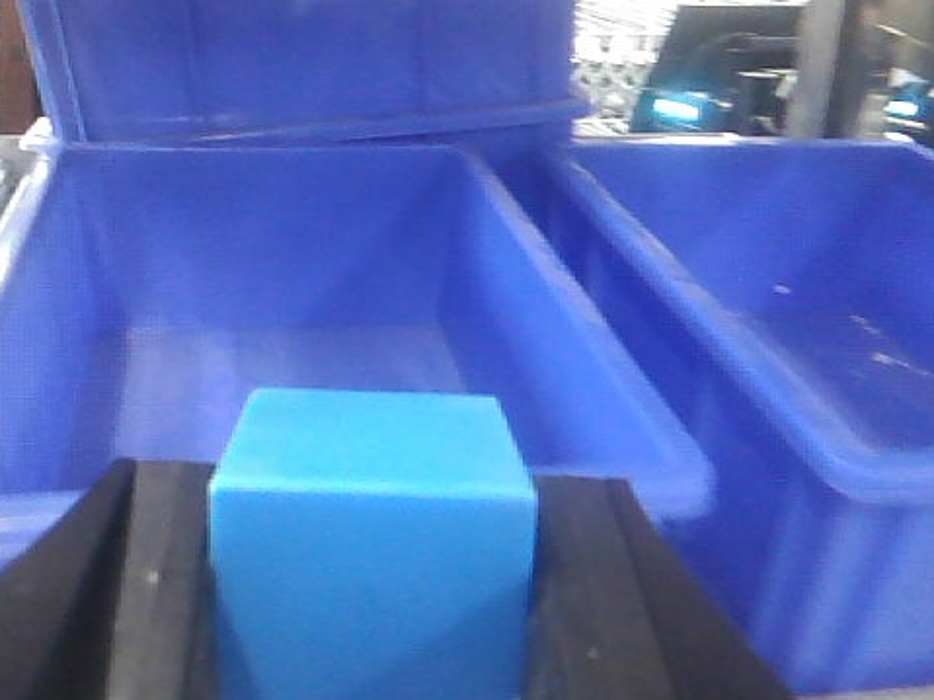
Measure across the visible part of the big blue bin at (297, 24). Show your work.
Actual size ≈ 44.0 cm
Opposite edges: (24, 24), (572, 24)
Apparent size = 572 − 24 = 548 px
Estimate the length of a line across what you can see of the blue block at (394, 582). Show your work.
Actual size ≈ 3.3 cm
Opposite edges: (217, 576), (527, 588)
Apparent size = √((527 − 217)² + (588 − 576)²) = 310 px
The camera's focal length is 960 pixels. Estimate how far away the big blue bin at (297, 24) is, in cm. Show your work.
Depth = focal length × actual size ÷ apparent size = 960 × 44.0 ÷ 548 = 77.1 cm
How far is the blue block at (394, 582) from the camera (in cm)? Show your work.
Depth = focal length × actual size ÷ apparent size = 960 × 3.3 ÷ 310 = 10.2 cm
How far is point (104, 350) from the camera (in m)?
0.832
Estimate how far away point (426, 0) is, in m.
0.785
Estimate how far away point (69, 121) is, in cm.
79.0
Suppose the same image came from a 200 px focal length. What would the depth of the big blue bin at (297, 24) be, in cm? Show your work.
Depth = focal length × actual size ÷ apparent size = 200 × 44.0 ÷ 548 = 16.1 cm
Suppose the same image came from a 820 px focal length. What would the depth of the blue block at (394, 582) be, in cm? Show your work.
Depth = focal length × actual size ÷ apparent size = 820 × 3.3 ÷ 310 = 8.7 cm
